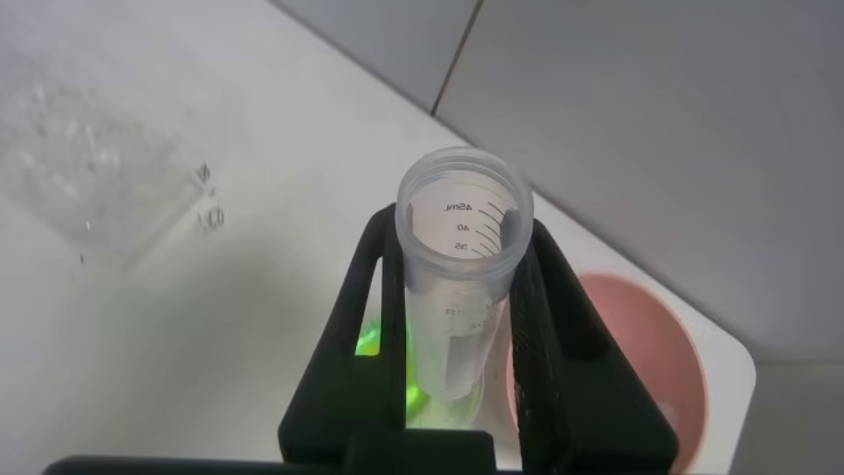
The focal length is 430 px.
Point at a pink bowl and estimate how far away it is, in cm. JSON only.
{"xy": [646, 329], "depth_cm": 32.5}
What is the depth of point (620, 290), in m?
0.314
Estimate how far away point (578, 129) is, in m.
0.315
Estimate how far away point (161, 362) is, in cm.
29.6
